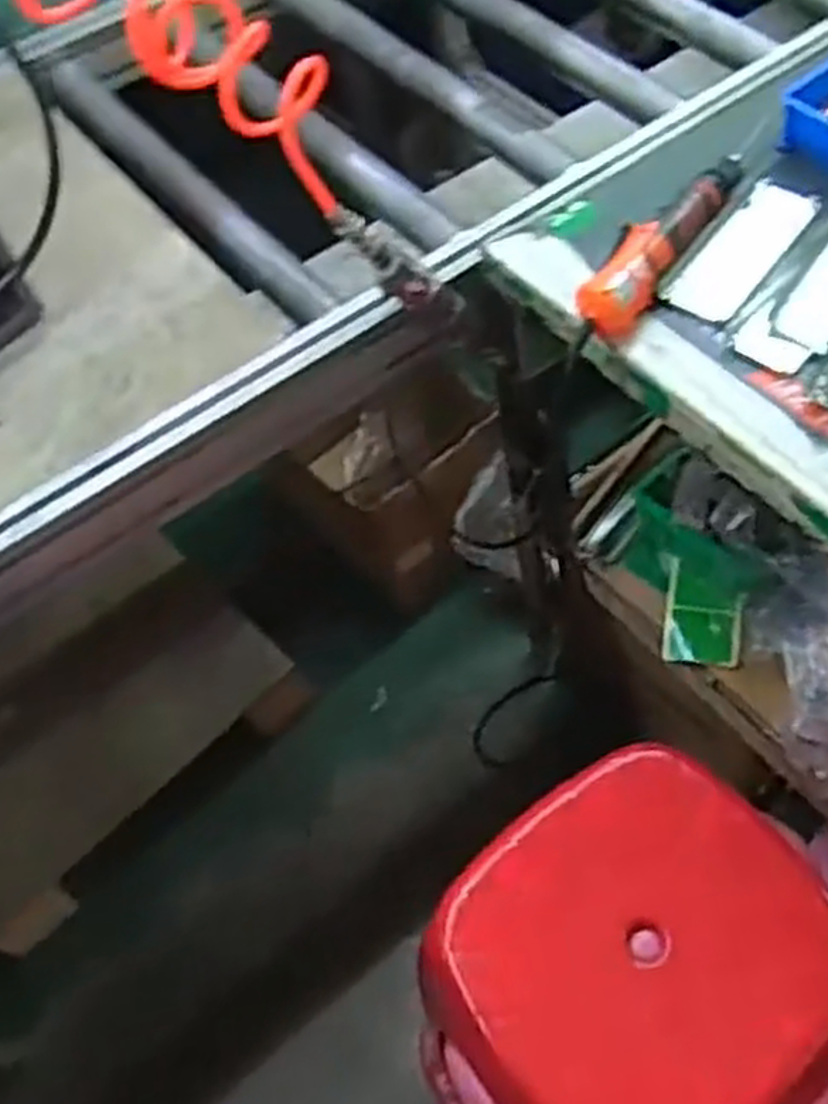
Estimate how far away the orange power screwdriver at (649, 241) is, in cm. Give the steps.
Edge pixels: (734, 156), (590, 332)
True span across the view ≈ 20.0 cm
Span in the image = √((734 − 590)² + (332 − 156)²) = 227 px
Focal length ≈ 1070 px
Distance from the camera = focal length × true span ÷ span in the image = 1070 × 20.0 ÷ 227 = 94.3 cm
